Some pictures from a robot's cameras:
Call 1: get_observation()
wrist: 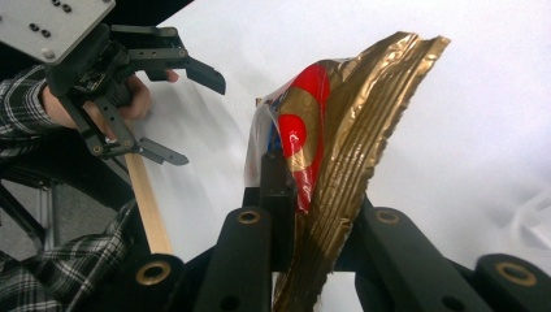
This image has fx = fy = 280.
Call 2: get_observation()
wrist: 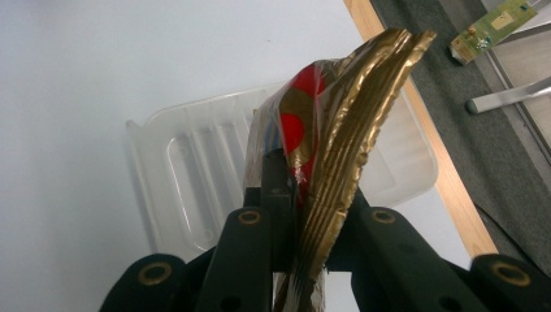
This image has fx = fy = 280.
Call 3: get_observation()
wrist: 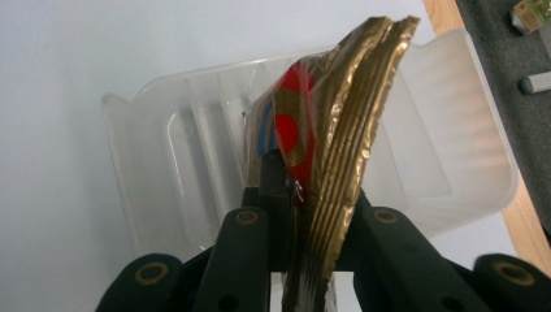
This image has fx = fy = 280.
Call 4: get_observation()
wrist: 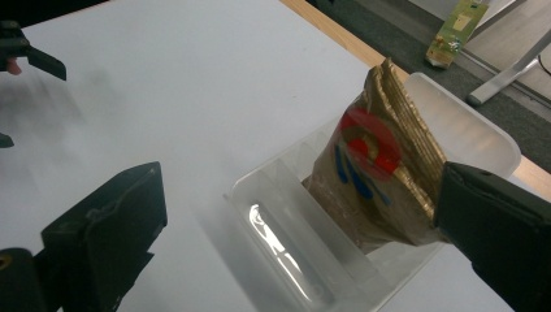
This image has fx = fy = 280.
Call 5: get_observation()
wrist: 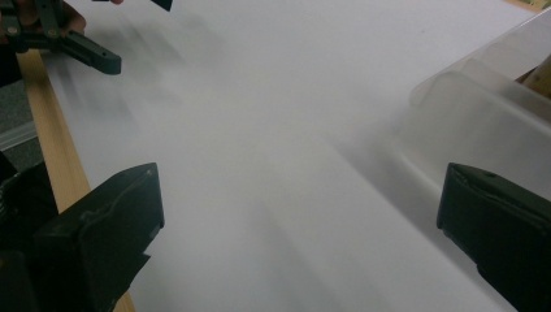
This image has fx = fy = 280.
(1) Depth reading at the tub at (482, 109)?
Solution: About 148mm.
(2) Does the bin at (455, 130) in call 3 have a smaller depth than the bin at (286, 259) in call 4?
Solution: Yes.
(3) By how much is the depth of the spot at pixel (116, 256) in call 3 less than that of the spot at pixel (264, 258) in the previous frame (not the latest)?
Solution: 54mm.
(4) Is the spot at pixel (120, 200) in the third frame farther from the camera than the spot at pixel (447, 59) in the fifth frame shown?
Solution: No.
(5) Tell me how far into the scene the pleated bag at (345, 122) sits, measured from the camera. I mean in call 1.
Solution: About 70mm.
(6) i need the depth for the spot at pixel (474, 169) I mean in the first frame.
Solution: About 212mm.
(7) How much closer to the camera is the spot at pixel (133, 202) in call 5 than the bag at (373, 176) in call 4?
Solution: 86mm.
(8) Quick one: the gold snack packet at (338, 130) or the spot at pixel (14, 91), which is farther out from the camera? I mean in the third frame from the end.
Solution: The spot at pixel (14, 91).
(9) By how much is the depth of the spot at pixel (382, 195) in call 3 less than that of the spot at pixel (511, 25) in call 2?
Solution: 823mm.
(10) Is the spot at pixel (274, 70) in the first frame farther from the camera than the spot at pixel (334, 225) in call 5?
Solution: Yes.
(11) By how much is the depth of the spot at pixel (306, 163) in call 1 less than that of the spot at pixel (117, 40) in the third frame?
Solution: 166mm.
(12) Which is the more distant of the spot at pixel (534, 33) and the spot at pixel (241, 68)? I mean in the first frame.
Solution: The spot at pixel (241, 68).
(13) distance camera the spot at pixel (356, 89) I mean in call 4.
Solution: About 399mm.
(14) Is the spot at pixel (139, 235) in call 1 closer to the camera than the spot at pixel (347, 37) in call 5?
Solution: No.
